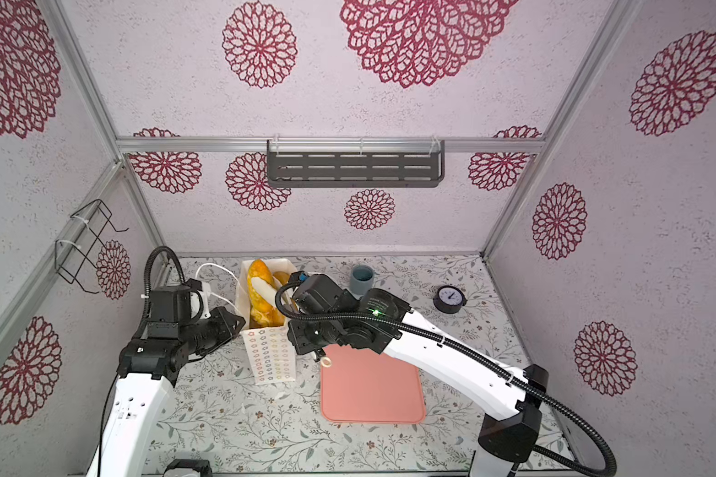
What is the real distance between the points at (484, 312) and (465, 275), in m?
0.16
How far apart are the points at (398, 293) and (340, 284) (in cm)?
19.5
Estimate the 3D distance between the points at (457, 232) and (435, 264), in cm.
14.2
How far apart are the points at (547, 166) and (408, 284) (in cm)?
51.7
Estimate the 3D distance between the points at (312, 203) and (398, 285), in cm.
40.2
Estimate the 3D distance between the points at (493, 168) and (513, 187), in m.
0.11
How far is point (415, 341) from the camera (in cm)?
45.5
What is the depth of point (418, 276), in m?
1.18
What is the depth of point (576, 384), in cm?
87.9
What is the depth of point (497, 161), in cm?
101.3
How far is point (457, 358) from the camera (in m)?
0.45
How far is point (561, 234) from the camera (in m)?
0.93
